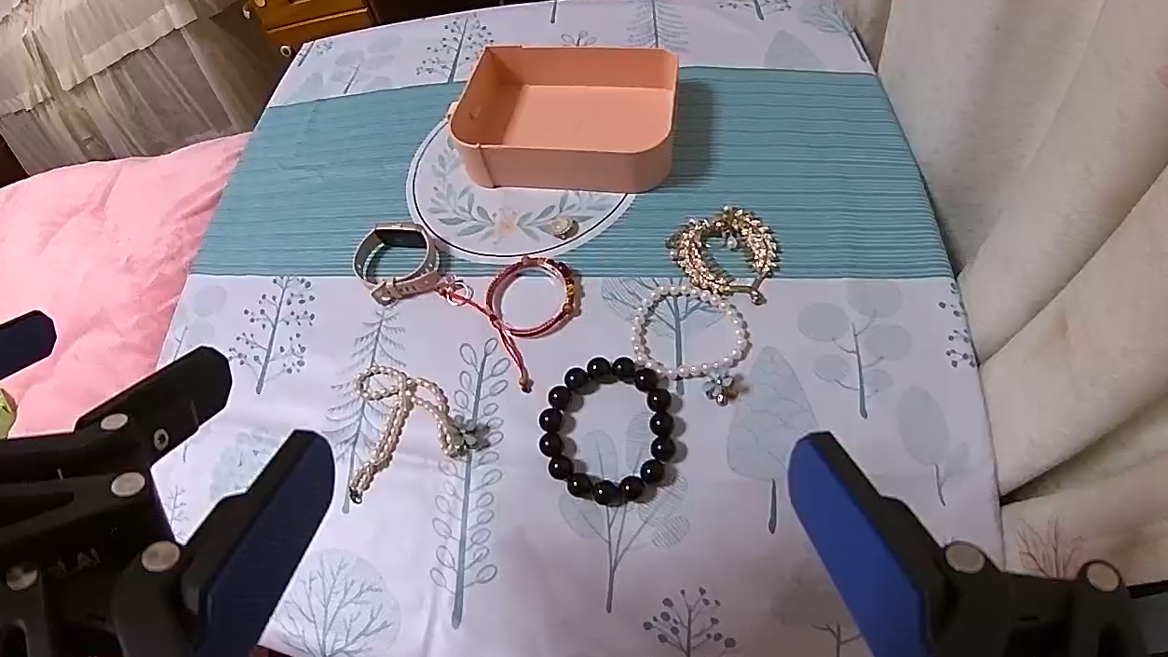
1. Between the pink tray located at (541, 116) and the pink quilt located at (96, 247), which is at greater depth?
Looks like the pink quilt.
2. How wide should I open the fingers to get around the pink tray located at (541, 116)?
I'd put it at 18.7 cm.
